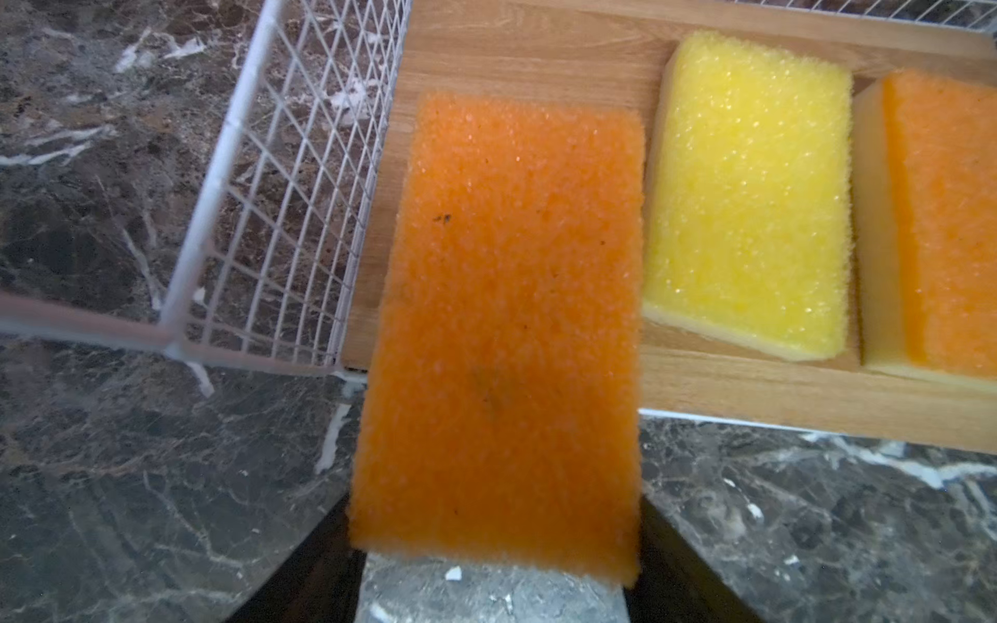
If detections are sorted by top-left-origin y in ascending order, which comes first, the orange sponge at (502,323) or the yellow sponge at (749,198)?
a) the yellow sponge
b) the orange sponge
a)
If a crop mistakenly cut the yellow sponge at (749,198) out of the photo, which half was removed, right or left?
a) right
b) left
a)
With the origin at the orange sponge at (502,323) and x increasing to the left in the image, is the yellow sponge at (749,198)'s x coordinate negative or positive?
a) positive
b) negative
b)
